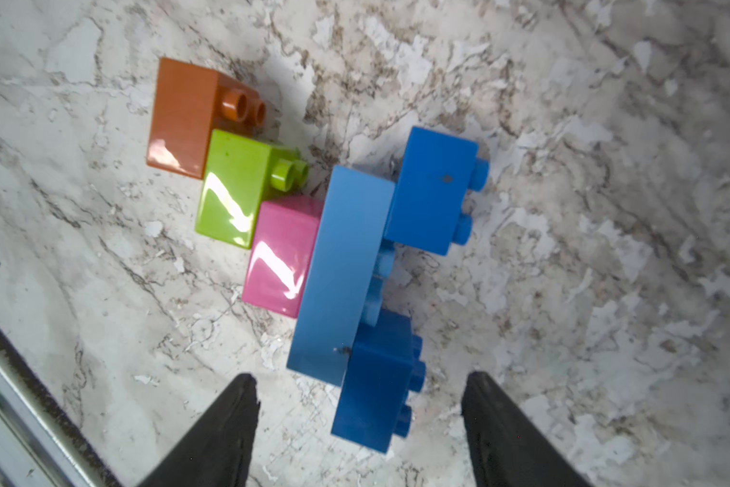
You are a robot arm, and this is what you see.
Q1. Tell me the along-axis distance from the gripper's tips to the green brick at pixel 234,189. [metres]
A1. 0.031 metres

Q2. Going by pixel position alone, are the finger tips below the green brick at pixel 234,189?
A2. yes

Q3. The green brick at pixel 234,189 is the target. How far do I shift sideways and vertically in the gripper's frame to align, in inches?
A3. left by 1.5 inches / up by 1.9 inches

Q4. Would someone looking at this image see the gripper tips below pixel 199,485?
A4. no

